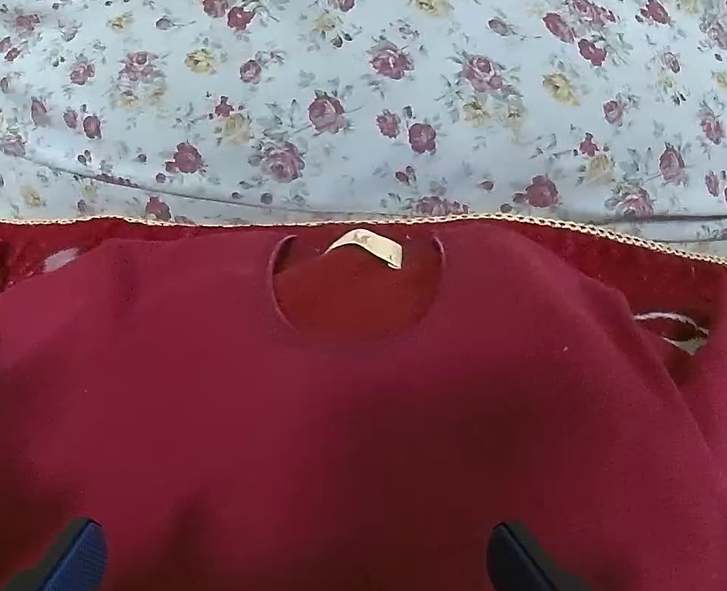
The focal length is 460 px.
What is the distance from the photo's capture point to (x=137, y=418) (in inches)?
6.55

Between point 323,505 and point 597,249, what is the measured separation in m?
0.267

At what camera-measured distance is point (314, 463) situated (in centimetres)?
15.2

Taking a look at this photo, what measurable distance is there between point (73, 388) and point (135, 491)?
7.0 cm

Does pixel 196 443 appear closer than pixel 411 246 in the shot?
Yes

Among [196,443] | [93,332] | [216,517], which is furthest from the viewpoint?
[93,332]

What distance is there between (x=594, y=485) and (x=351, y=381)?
0.103m

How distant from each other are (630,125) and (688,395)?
226mm

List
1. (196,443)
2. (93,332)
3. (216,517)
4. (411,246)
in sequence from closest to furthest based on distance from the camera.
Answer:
(216,517) < (196,443) < (93,332) < (411,246)

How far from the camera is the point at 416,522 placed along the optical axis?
0.436 ft

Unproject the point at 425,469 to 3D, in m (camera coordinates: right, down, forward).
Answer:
(0.022, 0.058, 0.147)

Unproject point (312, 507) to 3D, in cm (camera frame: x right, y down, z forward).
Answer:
(-1.6, 6.9, 13.8)

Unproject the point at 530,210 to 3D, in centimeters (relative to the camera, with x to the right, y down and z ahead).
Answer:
(12.3, -6.6, 32.1)

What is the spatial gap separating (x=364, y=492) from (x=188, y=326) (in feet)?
0.406

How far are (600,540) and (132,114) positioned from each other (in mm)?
399

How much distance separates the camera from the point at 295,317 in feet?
0.728

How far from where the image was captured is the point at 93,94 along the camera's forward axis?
31.8 centimetres

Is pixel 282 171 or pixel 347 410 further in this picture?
pixel 282 171

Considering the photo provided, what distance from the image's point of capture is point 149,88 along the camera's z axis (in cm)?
31.5

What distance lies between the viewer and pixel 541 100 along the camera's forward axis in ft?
0.958

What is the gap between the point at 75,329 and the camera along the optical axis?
0.210 m

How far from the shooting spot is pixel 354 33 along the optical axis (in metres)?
0.295

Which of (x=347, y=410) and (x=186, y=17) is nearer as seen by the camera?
(x=347, y=410)
